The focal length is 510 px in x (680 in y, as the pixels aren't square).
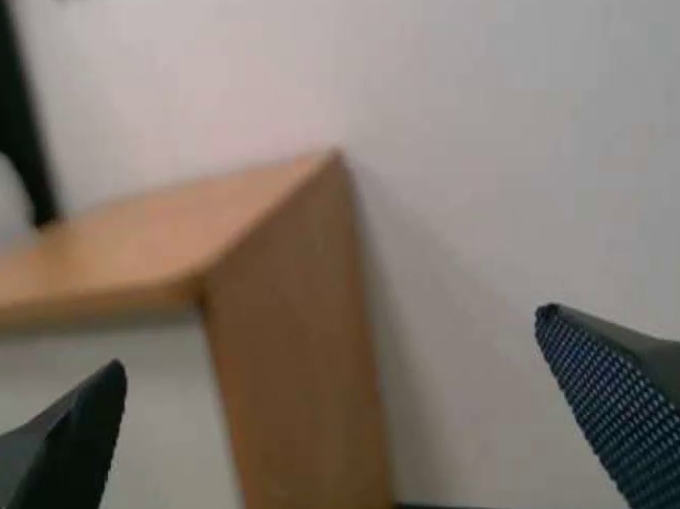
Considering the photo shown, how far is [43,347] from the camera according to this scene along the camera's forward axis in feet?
1.248

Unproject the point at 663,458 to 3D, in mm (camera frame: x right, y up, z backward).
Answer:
(55, -26, -90)

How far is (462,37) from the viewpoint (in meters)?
0.557

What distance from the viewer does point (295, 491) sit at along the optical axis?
0.436m

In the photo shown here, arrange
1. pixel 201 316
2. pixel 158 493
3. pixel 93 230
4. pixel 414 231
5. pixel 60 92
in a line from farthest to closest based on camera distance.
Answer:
pixel 60 92 → pixel 414 231 → pixel 93 230 → pixel 158 493 → pixel 201 316

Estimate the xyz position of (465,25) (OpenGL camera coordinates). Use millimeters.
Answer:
(130, 180, -553)

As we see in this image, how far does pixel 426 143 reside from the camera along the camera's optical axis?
595 millimetres

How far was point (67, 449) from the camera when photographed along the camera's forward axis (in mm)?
96

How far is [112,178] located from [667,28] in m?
0.691

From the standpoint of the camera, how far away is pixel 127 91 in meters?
0.698

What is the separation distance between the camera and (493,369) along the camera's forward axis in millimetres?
639

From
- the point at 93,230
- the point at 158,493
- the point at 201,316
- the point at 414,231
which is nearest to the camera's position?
the point at 201,316

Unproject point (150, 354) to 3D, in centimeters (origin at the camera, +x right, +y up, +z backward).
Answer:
(-13.6, -5.4, -35.6)

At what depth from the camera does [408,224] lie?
62.5cm

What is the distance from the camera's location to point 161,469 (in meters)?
0.384

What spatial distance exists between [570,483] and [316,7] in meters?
0.528

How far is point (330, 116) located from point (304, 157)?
0.047 metres

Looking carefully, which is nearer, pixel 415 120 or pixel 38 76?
pixel 415 120

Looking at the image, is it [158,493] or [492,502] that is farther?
[492,502]

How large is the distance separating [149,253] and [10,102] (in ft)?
1.629

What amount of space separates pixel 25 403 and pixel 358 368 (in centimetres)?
35.1

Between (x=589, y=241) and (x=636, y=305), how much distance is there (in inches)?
2.83

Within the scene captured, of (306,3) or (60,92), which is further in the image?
(60,92)
